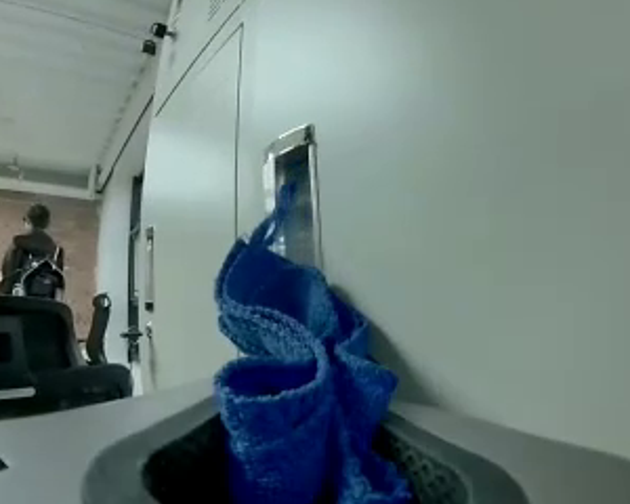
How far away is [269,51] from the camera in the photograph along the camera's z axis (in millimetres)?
200

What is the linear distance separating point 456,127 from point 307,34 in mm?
124

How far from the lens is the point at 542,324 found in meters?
0.083

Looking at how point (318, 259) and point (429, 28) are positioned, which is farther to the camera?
point (318, 259)

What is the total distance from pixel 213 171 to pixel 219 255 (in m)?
0.073

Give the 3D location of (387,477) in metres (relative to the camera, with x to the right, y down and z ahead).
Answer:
(0.019, 0.060, 0.074)

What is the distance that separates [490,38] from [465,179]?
54mm

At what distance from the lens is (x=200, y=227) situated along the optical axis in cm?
26.2

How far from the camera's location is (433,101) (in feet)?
0.362

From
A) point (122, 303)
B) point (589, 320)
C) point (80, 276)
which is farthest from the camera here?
point (80, 276)

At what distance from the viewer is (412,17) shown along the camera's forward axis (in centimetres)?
11.6

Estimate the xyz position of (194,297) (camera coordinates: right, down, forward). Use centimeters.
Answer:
(-10.5, 4.0, 26.7)

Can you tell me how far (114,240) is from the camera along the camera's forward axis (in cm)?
351.6

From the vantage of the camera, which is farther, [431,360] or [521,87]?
[431,360]

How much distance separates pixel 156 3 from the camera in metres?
1.529

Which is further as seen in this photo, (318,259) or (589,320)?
(318,259)

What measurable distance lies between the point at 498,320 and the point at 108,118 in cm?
370.6

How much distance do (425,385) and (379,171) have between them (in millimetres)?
87

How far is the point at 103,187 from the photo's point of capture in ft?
12.731

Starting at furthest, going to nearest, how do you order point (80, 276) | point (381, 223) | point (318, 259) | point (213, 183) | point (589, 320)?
point (80, 276)
point (213, 183)
point (318, 259)
point (381, 223)
point (589, 320)

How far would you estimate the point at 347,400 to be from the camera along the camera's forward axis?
0.273 ft

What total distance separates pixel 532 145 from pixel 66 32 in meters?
2.730

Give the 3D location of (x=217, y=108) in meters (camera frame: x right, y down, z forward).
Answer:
(-0.086, -0.126, 0.256)
